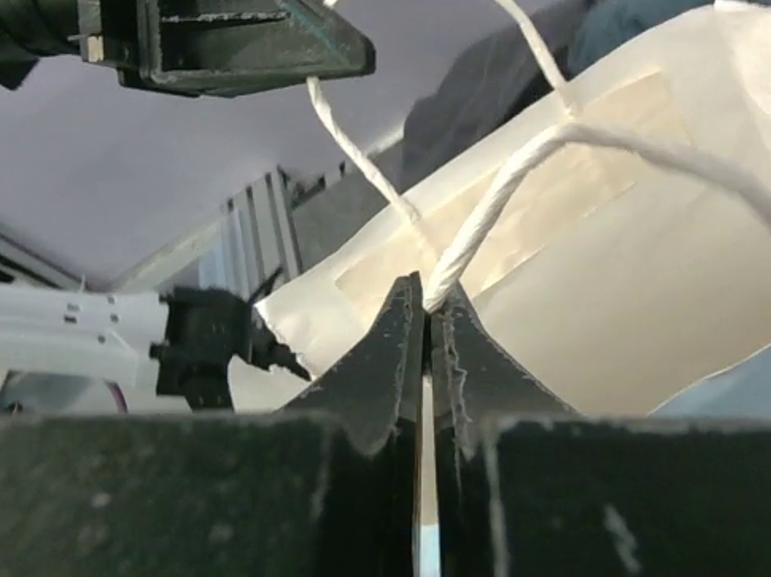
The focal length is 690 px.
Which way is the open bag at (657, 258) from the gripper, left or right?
Right.
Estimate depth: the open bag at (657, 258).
Roughly 0.251 m.
